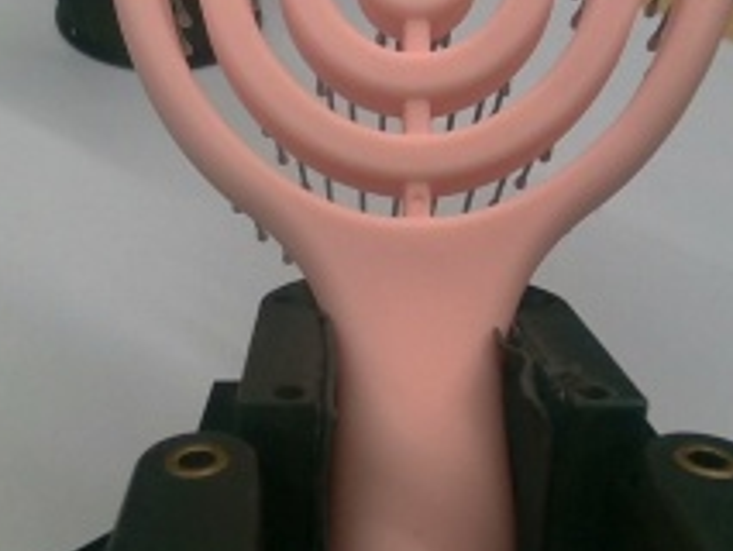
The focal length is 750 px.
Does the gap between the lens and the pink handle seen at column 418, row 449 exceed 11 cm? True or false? false
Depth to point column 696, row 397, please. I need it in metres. 0.211
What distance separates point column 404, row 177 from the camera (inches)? 3.7
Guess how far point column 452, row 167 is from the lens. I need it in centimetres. 9.4
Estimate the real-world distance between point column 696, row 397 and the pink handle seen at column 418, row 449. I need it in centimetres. 15.3
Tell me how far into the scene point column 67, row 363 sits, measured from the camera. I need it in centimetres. 19.1
